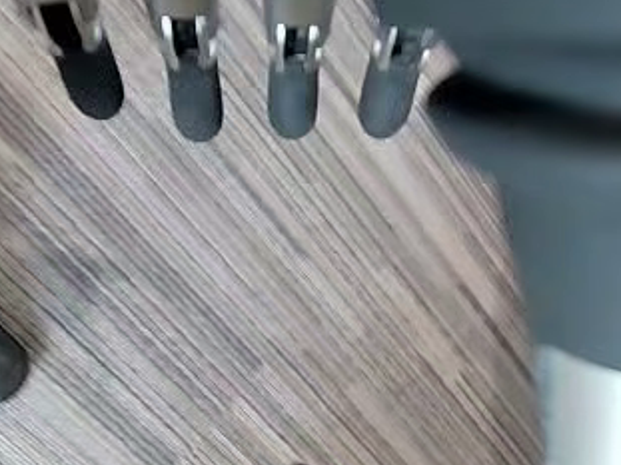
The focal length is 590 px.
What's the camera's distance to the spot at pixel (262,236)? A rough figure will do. About 65 cm
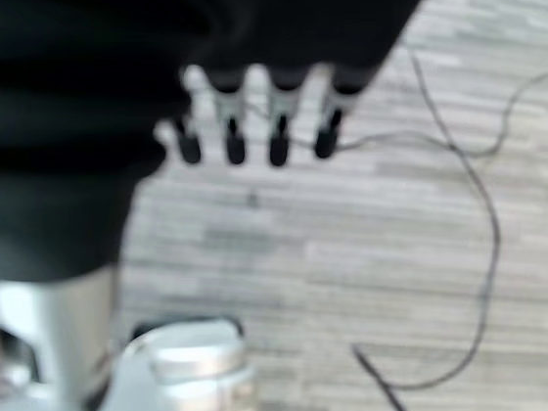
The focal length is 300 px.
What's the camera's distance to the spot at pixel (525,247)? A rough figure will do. About 47 cm
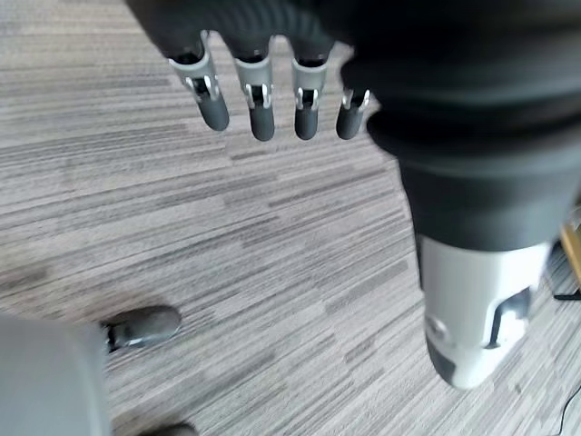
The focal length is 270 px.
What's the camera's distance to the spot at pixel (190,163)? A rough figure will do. About 60 cm
